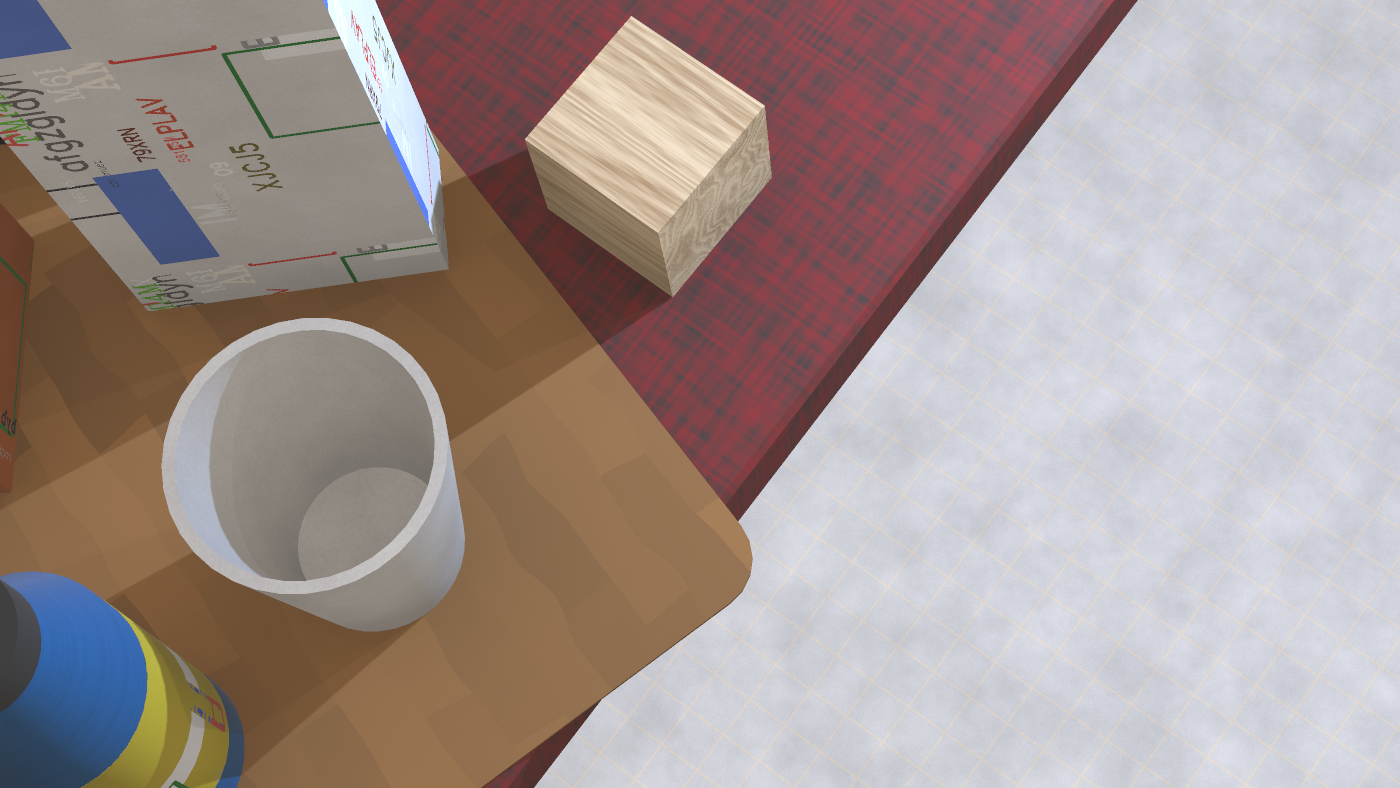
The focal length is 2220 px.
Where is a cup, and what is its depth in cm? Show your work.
Pixel: (319, 473)
Endpoints: (178, 403), (462, 521)
Apparent size = √((462 − 178)² + (521 − 403)²) = 308 px
True size ≈ 7.4 cm
Depth = focal length × true size ÷ apparent size = 2220 × 7.4 ÷ 308 = 53.3 cm
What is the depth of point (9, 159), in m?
0.62
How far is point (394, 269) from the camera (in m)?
0.59
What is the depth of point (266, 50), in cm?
47.6
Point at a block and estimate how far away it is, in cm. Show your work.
Pixel: (651, 155)
Endpoints: (571, 86), (734, 221)
Apparent size = √((734 − 571)² + (221 − 86)²) = 212 px
True size ≈ 5.8 cm
Depth = focal length × true size ÷ apparent size = 2220 × 5.8 ÷ 212 = 60.7 cm
